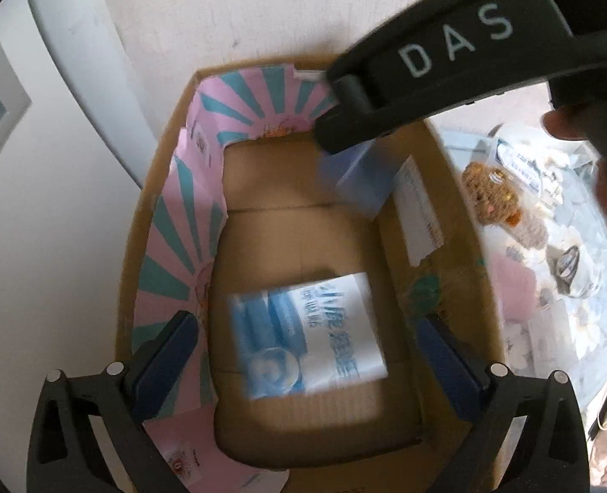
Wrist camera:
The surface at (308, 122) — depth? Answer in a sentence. Along the camera's viewing axis, the surface at (308, 122) is 0.231 m out.
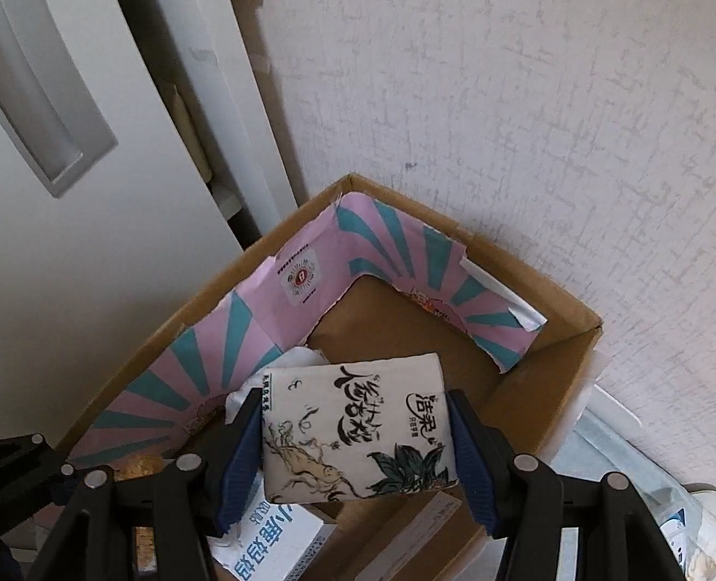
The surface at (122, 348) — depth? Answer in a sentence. Along the camera's viewing axis, the surface at (122, 348) is 0.222 m out.
